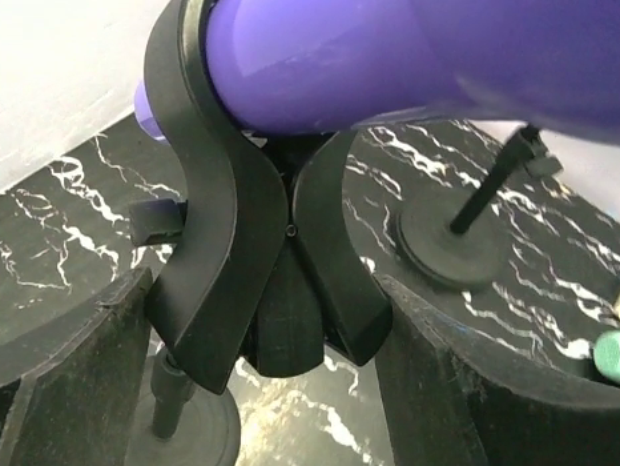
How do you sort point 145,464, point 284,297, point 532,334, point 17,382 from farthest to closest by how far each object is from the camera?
point 532,334 > point 145,464 > point 284,297 > point 17,382

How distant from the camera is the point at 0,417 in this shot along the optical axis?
60mm

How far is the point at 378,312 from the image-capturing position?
127 millimetres

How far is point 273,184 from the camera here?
0.108 m

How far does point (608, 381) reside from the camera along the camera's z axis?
1.566 ft

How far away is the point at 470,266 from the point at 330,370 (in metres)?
0.166

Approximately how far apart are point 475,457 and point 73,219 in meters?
0.434

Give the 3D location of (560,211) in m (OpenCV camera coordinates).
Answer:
(0.268, -0.024, 0.579)

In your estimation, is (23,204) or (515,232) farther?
(515,232)

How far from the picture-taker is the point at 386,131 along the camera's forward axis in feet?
1.912

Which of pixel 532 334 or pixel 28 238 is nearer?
pixel 28 238

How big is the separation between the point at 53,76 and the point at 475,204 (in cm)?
37.7

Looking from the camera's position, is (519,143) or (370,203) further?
(370,203)

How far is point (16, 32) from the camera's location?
1.178ft

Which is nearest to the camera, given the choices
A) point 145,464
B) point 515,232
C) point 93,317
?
point 93,317

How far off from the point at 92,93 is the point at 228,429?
31.7 cm

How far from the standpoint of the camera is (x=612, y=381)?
0.474 m

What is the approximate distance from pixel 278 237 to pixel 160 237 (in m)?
0.034

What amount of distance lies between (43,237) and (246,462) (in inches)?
9.74

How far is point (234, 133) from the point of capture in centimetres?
10.2

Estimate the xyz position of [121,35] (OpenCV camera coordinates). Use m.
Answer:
(-0.168, -0.177, 0.448)

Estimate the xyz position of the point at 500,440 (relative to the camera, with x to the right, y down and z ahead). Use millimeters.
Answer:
(24, 26, 69)

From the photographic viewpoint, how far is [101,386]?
9.8 cm
